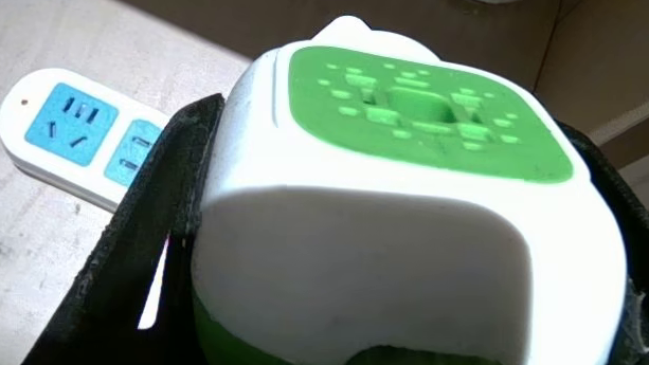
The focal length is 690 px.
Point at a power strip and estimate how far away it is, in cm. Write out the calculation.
Pixel: (78, 130)
Opposite edges: (50, 183), (97, 83)
Span in pixels = √((97 - 50)² + (183 - 83)²) = 110 px
True span ≈ 5.5 cm
Distance = focal length × true span / span in pixels = 690 × 5.5 / 110 = 34.5 cm
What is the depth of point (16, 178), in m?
0.35
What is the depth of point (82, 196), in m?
0.34
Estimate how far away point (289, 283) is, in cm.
7.0
